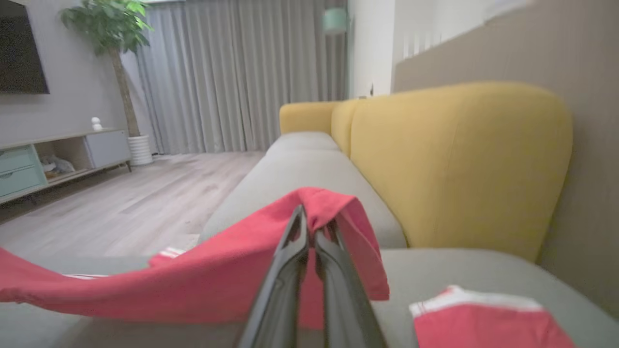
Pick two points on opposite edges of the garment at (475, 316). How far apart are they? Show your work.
Actual span ≈ 15.3 cm
Endpoints: (413, 316), (552, 316)
Apparent span = 552 − 413 = 139 px
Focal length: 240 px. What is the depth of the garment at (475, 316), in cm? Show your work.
Depth = focal length × actual span ÷ apparent span = 240 × 15.3 ÷ 139 = 26.4 cm
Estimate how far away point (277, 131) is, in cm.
360.5
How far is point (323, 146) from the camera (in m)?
1.768
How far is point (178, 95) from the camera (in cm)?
338.3
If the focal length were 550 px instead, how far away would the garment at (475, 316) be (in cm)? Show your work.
Depth = focal length × actual span ÷ apparent span = 550 × 15.3 ÷ 139 = 60.5 cm
